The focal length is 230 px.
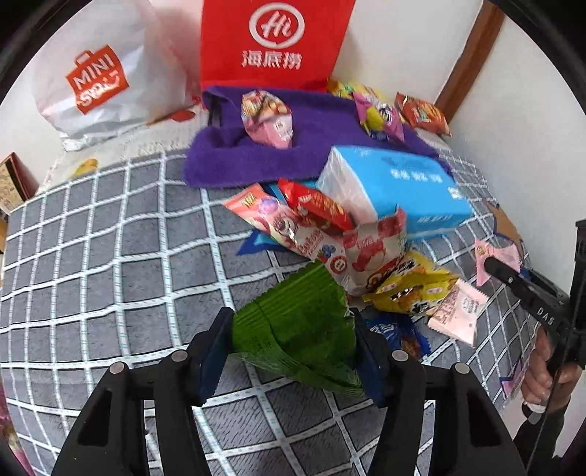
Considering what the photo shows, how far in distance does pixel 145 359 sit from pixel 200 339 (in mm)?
80

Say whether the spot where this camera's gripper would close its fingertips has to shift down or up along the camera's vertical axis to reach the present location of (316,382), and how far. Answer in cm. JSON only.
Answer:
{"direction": "down", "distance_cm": 2.8}

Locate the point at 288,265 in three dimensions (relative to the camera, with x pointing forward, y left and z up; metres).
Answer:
(0.175, 0.000, -0.009)

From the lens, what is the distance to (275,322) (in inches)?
3.47

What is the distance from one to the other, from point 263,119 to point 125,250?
0.650 ft

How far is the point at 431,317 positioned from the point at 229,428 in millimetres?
182

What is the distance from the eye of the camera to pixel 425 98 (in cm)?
47.4

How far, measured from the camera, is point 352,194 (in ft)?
0.56

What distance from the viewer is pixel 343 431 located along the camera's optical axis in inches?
4.44

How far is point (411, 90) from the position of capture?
1.469 feet

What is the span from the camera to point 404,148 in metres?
0.31

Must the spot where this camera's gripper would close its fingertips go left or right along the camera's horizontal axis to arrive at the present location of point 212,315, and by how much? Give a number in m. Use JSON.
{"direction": "left", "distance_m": 0.052}

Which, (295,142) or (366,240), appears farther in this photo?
(295,142)

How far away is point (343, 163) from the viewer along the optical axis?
0.577 ft

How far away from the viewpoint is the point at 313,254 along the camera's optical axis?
0.557 feet

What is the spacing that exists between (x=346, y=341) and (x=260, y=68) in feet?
1.27

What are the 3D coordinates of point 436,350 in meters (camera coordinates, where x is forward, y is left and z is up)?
(0.149, -0.125, -0.081)

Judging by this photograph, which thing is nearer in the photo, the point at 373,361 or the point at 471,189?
the point at 373,361

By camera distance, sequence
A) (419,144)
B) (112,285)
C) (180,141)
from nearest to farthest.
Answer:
(112,285) < (180,141) < (419,144)

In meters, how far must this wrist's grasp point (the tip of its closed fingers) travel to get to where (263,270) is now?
0.05

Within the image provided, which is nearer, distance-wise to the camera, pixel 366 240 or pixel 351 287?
pixel 366 240

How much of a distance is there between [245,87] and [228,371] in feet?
1.25

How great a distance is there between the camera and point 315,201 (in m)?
0.15

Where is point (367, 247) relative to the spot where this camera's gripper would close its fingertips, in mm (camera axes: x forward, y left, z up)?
(5, -50, 39)

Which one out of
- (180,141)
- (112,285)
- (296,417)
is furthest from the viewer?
(180,141)

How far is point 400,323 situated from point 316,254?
85 mm

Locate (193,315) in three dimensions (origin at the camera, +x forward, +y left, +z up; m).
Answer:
(0.141, 0.065, -0.042)
